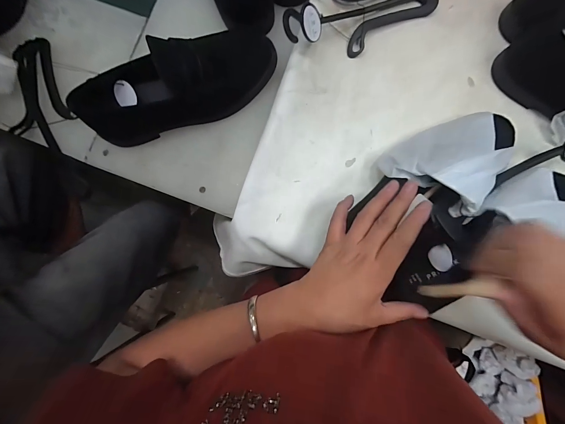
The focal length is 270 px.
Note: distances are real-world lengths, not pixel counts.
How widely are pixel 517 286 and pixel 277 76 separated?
366mm

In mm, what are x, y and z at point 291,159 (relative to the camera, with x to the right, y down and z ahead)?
(12, -74, 384)

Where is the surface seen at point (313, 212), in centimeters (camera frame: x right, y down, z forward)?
(4.4, 0.1, 38.7)

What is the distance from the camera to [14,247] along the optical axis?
1.814ft

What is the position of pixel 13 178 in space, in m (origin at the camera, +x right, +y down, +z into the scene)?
(-0.560, -0.070, 0.568)

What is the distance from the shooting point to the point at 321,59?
1.299 ft

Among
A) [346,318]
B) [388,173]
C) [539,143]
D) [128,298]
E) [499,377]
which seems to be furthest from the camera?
[499,377]

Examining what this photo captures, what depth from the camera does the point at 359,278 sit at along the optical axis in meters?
0.262

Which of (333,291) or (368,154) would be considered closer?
(333,291)

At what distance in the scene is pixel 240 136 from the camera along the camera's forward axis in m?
0.404

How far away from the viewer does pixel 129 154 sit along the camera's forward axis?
406mm

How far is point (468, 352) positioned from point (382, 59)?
2.824ft

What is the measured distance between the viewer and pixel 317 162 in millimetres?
390

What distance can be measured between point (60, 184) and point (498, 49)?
0.885 metres

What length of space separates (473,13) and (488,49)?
61 millimetres

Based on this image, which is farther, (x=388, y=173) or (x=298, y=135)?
(x=298, y=135)

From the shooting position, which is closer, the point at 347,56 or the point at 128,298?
the point at 347,56

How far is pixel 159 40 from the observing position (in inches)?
12.91

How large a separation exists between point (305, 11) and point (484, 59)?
0.901ft

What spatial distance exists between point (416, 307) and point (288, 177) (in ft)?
0.725

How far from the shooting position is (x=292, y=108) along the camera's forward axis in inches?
15.24

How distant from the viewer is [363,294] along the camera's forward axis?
26.3 cm

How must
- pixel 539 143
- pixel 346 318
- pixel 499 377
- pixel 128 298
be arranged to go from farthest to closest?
pixel 499 377 > pixel 128 298 > pixel 539 143 > pixel 346 318
